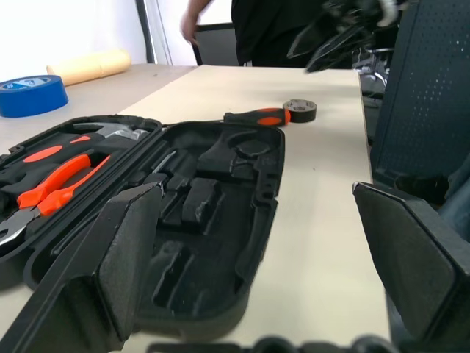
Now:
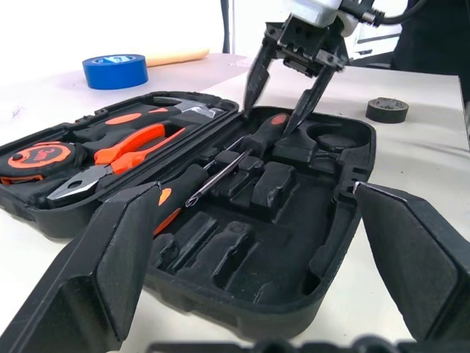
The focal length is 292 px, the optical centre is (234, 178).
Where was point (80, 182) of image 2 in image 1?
[6, 230]
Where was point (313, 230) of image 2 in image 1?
[239, 235]
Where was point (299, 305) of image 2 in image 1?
[227, 306]
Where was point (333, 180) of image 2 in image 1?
[253, 186]
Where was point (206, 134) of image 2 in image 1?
[132, 160]
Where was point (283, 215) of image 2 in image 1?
[213, 226]
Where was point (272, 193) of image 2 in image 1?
[199, 208]
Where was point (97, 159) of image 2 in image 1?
[21, 203]
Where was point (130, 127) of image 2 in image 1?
[52, 162]
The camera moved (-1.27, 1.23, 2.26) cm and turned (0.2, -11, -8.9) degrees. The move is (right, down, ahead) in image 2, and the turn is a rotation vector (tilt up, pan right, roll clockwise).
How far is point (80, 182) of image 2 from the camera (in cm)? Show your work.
Same point in image 1: (6, 230)
Lens distortion: too large to triangulate
Depth by eye ≈ 20.6 cm
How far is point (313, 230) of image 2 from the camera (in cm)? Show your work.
Same point in image 1: (239, 235)
Lens distortion: small
Corrected for the turn = (239, 235) rotated by (-0.2, 11, 8.9) degrees = (286, 242)
Shift in x = 286 − 313 = -27 px
Pixels from centre = 286 − 234 = 52 px
Depth = (focal length × move right − pixels from centre × move ahead) / shift = (292 × (-1.27) − 52 × 2.26) / (-27) = (-370.84 − 117.52) / (-27) = -488.36 / (-27) = 18.1 cm
